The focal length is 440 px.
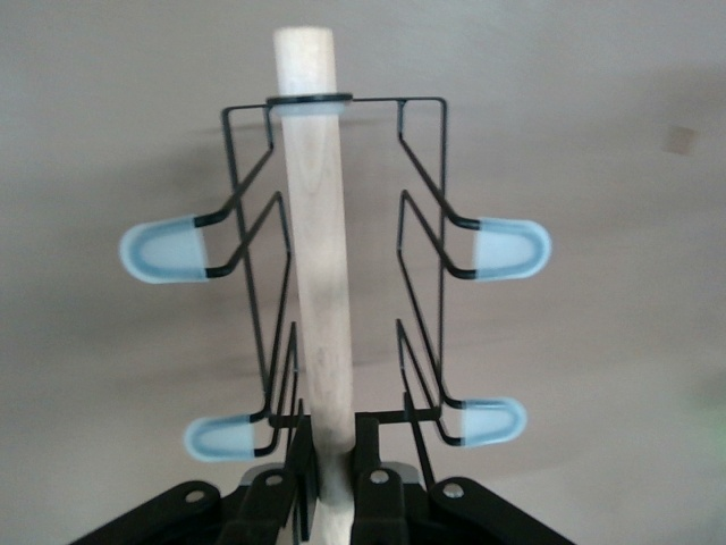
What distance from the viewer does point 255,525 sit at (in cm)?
9.3

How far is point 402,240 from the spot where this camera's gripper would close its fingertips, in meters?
0.27

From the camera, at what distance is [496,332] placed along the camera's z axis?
473 mm

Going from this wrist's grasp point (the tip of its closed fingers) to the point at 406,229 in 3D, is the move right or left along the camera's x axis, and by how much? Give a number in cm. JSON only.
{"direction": "right", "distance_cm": 4.8}

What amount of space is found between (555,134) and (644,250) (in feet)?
0.56

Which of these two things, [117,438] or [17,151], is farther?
[117,438]

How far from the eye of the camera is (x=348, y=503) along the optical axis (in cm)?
13.7

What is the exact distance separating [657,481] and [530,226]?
66.2 centimetres

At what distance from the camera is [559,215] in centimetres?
43.0

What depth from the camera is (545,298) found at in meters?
0.47

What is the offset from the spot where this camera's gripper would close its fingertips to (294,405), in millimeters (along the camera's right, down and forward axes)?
(-56, 55, 238)

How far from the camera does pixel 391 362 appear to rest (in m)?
0.47

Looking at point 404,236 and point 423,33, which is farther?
point 404,236

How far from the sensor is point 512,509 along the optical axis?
102 mm

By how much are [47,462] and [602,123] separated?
2.124ft

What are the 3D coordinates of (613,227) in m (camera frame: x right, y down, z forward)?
(0.251, -0.051, 0.444)

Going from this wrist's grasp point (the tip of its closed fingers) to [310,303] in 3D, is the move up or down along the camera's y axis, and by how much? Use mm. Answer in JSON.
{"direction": "up", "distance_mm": 55}

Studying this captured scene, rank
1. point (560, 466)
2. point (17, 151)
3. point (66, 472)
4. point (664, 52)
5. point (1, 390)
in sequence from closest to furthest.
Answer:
point (17, 151) < point (664, 52) < point (1, 390) < point (66, 472) < point (560, 466)

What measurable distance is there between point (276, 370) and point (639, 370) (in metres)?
0.43

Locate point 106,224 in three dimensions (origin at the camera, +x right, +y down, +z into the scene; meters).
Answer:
(-0.222, -0.045, 0.371)

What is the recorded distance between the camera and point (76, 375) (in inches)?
16.62

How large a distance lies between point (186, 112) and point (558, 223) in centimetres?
35.2

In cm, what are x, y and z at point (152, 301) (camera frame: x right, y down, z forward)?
(-19.8, 2.2, 40.4)

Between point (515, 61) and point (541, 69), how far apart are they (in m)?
0.03

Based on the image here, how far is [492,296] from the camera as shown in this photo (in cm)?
45.5

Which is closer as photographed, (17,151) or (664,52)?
(17,151)

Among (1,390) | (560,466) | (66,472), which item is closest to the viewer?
(1,390)
